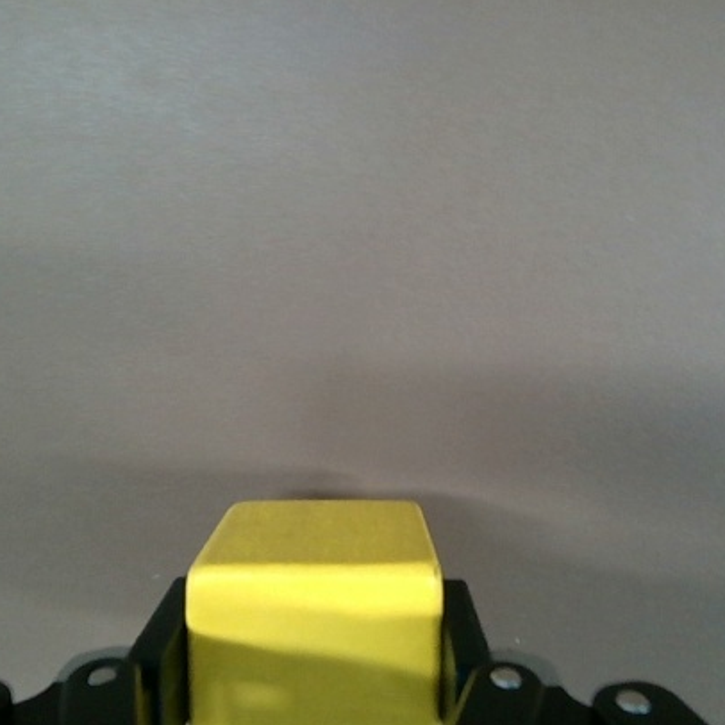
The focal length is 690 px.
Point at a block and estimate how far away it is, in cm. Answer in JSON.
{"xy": [313, 595], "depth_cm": 12.9}
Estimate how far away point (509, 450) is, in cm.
20.5
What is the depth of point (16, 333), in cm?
20.4
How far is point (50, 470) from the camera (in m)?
0.211
